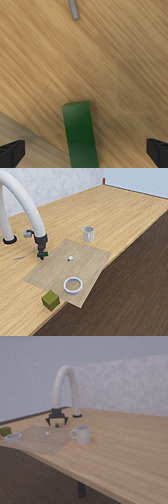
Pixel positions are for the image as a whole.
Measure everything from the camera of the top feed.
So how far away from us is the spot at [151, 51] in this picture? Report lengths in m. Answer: 0.143 metres.
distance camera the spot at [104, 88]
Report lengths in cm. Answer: 14.6 centimetres.
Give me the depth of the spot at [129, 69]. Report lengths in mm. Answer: 144 millimetres.
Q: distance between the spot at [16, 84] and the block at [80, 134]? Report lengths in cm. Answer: 7.6 centimetres.
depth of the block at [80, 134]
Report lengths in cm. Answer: 12.9 centimetres.
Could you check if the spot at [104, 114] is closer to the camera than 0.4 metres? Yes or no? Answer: Yes.
